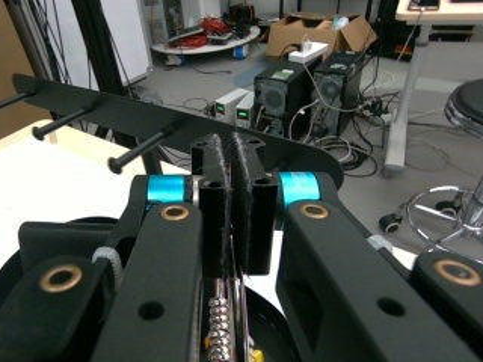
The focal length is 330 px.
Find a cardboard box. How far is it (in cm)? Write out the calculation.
Position in the image: (299, 26)
Edge pixels: (270, 34), (375, 34)
Size in pixels = 375 - 270 = 105 px
Actual size: about 69.8 cm
Distance = focal length * actual size / size in pixels = 330 * 69.8 / 105 = 219.4 cm
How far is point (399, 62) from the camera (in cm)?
220.9
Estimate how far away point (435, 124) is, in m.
1.616
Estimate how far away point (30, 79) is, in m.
0.234
